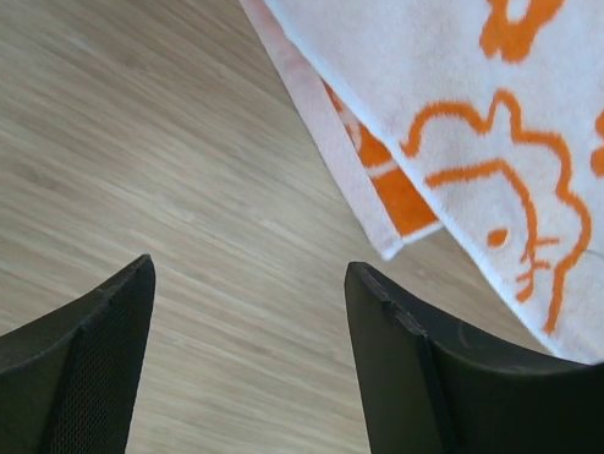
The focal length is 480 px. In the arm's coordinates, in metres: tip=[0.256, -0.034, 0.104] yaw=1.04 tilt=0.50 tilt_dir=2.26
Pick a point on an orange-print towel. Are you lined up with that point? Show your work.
Orange-print towel: pixel (464, 60)
Going straight down, the gripper lands at: (220, 174)
Offset right in the image ~ 0.118 m
Offset up in the image ~ 0.053 m
Image right, in the arm's axes = (cos(yaw), sin(yaw)) = (cos(1.04), sin(1.04)) = (0.506, 0.862)
Image up, in the arm's axes = (-sin(yaw), cos(yaw)) = (-0.862, 0.506)
Move = offset right * image right + offset up * image up = 0.118 * (0.506, 0.862) + 0.053 * (-0.862, 0.506) = (0.014, 0.129) m
New position = tip + move = (0.256, -0.034) + (0.014, 0.129) = (0.270, 0.095) m
Distance to move = sqrt(0.014**2 + 0.129**2) = 0.130 m
Lined up (within 0.02 m)? 0.130 >= 0.02, so no
